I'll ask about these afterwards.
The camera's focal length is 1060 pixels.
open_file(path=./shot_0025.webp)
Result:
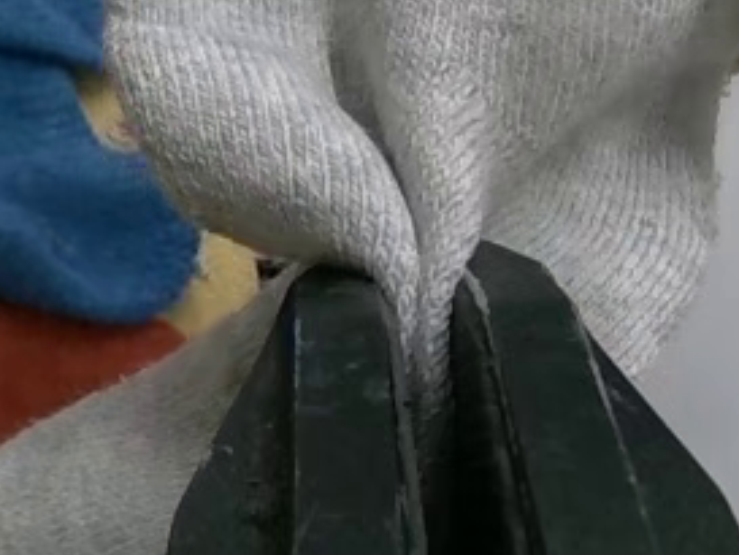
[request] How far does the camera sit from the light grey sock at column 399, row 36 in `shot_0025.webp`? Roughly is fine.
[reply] I'd estimate 10 cm.
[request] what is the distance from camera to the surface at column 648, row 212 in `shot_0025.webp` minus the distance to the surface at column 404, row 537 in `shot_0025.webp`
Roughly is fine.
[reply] Roughly 5 cm farther from the camera.
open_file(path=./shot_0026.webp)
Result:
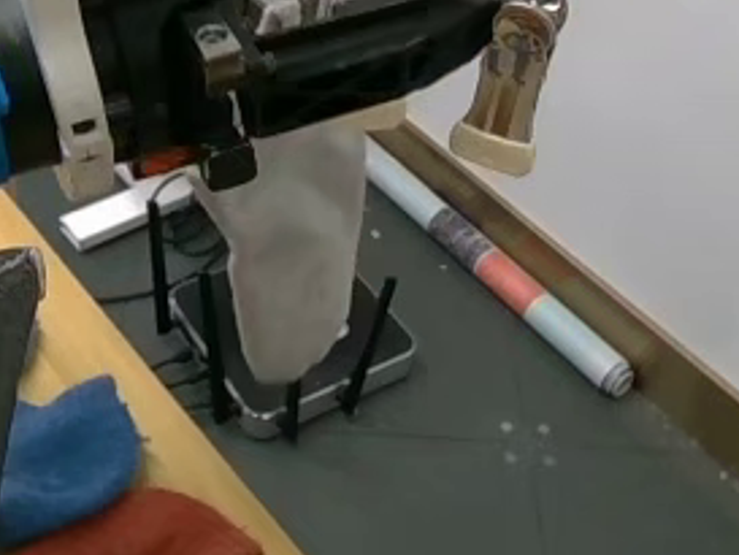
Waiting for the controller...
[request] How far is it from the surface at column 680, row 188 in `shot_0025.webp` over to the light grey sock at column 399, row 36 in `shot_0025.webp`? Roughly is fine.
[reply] 3 cm
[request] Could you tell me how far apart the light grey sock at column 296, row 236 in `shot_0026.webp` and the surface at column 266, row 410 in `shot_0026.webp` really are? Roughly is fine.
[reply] About 85 cm.
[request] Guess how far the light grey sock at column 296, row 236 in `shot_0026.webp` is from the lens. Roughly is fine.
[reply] Looks like 28 cm.
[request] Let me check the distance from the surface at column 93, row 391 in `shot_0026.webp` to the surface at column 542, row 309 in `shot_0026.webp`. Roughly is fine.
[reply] That's roughly 92 cm.
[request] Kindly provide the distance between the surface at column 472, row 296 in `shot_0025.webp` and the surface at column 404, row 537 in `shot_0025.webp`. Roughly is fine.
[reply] It comes to 3 cm.
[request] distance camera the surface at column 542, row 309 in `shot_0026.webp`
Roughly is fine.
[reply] I'd say 127 cm.
